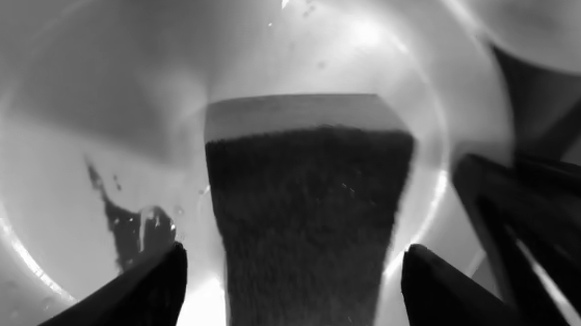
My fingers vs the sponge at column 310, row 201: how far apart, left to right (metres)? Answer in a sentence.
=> I need to move sideways to line up with the sponge at column 310, row 201, and the move is 0.005 metres right.
